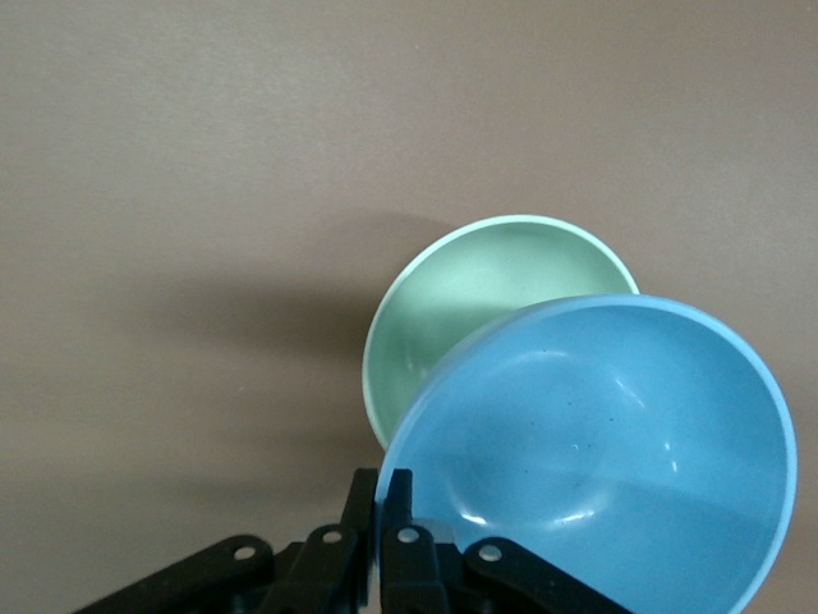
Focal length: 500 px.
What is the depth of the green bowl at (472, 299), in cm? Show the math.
Physical size ~ 12.3 cm
Edge pixels: (362, 375), (590, 234)
Apparent size = sqrt((590 - 362)**2 + (375 - 234)**2) = 268 px
Depth = focal length * physical size / apparent size = 500 * 12.3 / 268 = 22.9 cm
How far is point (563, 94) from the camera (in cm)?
25.2
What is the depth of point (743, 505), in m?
0.155
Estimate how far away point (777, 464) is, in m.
0.146
